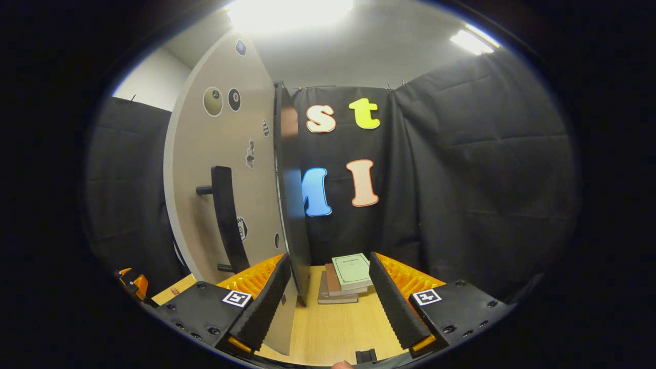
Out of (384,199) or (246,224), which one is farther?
(384,199)

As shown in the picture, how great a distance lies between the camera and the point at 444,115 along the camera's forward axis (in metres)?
0.571

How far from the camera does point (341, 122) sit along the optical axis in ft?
2.962

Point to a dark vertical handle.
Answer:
[228, 220]

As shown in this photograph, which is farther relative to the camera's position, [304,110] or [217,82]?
[304,110]

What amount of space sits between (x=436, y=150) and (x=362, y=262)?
2.305 ft

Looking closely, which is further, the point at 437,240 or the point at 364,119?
the point at 364,119

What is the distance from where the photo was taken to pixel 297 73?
94.2cm

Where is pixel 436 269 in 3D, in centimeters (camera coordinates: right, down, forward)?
(55.3, 47.0, 60.8)

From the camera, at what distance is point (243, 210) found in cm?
24.0

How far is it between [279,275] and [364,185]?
2.758 ft

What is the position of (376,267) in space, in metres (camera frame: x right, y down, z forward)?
(0.041, 0.076, 0.120)

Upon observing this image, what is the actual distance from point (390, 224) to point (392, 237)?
9.0cm

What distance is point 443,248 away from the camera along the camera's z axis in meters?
0.607

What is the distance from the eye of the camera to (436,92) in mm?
572

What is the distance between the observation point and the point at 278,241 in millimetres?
368

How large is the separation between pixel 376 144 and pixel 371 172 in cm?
19.6

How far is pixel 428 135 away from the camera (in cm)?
70.3
